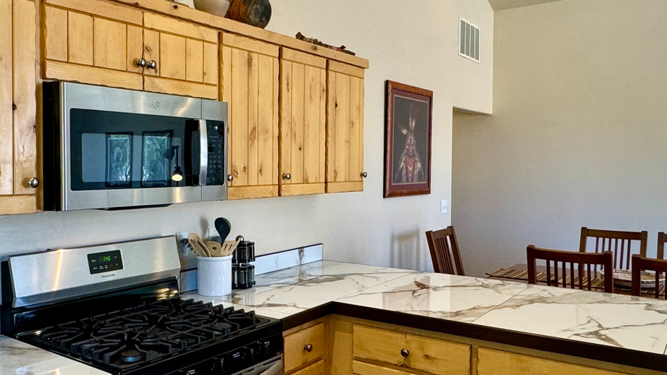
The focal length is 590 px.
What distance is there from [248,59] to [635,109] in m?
4.12

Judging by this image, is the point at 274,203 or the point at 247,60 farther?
the point at 274,203

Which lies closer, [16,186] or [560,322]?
[16,186]

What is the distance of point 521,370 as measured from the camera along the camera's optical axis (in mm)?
2191

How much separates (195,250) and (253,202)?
51 centimetres

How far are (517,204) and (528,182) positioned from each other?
0.23 m

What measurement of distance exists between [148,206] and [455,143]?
181 inches

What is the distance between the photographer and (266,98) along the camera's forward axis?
2675 millimetres

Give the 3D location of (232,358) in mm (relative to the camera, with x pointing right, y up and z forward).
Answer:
(-350, -575, 1967)

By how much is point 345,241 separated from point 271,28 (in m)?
1.45

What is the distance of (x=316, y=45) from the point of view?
301 centimetres

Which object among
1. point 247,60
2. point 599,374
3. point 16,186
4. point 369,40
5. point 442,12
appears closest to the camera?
point 16,186

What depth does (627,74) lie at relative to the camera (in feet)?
18.0

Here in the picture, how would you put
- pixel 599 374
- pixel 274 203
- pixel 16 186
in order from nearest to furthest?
1. pixel 16 186
2. pixel 599 374
3. pixel 274 203

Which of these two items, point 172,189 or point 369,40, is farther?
point 369,40

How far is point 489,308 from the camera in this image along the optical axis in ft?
8.25

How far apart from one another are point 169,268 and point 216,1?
1.16m

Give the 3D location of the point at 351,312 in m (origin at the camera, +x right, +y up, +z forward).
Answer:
(0.06, -0.53, 2.55)

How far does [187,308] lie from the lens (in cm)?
230

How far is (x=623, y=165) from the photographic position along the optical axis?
18.1ft

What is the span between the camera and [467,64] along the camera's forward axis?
5.53 meters

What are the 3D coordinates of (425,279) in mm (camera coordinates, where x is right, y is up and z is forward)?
(452, -472, 3138)

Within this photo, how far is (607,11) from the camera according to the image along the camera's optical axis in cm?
552
